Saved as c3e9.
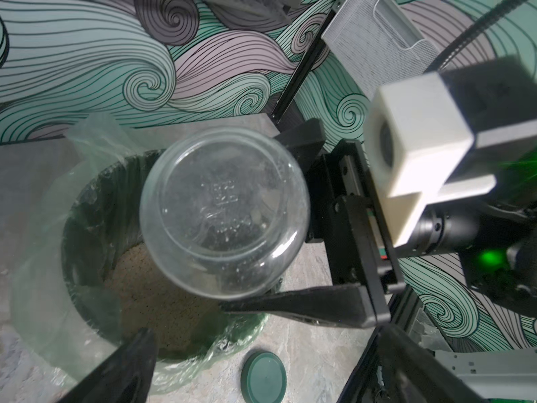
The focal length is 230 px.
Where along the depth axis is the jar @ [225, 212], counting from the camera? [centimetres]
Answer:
The camera is separated from the jar @ [225, 212] by 10.5 centimeters.
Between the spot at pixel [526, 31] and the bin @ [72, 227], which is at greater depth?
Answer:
In terms of distance to the camera, between the spot at pixel [526, 31] and the bin @ [72, 227] the larger belongs to the spot at pixel [526, 31].
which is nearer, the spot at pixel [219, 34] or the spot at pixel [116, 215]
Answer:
In the depth comparison of the spot at pixel [219, 34] and the spot at pixel [116, 215], the closer one is the spot at pixel [116, 215].
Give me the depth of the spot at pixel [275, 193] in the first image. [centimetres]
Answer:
The spot at pixel [275, 193] in the first image lies at roughly 10.7 centimeters from the camera.
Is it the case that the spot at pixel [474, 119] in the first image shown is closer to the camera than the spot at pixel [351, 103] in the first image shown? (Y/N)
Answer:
Y
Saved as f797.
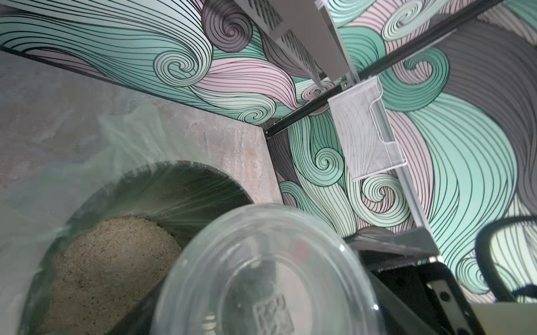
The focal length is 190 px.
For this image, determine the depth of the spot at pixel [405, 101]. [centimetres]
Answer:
The z-distance from the camera to the spot at pixel [405, 101] is 58.6 centimeters.
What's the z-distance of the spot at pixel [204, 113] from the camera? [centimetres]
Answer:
Relative to the camera, the spot at pixel [204, 113] sits at a depth of 57.1 centimeters.
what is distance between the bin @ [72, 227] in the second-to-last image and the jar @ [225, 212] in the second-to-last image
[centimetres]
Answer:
Measured point to point, the bin @ [72, 227] in the second-to-last image and the jar @ [225, 212] in the second-to-last image are 15.3 centimeters apart.
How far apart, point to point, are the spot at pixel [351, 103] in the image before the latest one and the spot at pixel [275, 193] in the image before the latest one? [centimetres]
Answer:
The distance separating the spot at pixel [351, 103] in the image before the latest one and the spot at pixel [275, 193] in the image before the latest one is roughly 69.1 centimeters.
